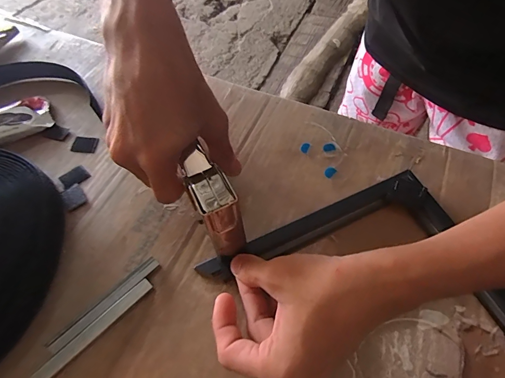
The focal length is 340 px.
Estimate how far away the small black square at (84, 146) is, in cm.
34.2
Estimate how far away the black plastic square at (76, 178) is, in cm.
31.9
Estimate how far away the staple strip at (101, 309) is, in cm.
25.4
